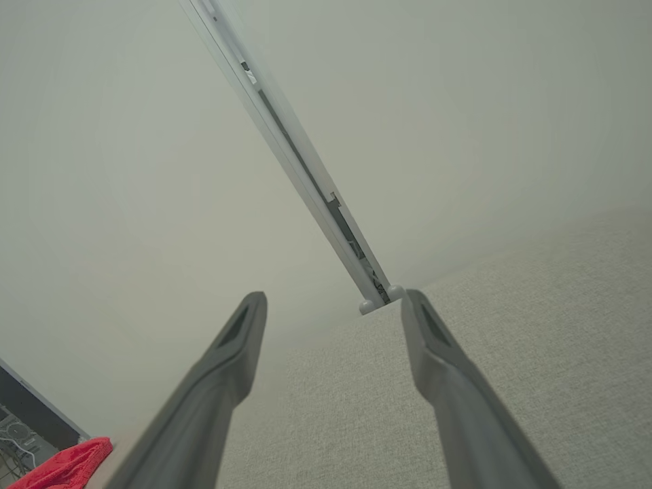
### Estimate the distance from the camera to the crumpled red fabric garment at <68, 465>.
Around 495 millimeters.

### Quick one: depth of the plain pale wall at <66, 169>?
Around 734 millimeters.

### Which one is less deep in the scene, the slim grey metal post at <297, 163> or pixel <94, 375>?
The slim grey metal post at <297, 163>.

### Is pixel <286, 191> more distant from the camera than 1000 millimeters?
No.

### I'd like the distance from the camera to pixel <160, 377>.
Around 904 millimeters.

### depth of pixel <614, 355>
Around 236 millimeters.

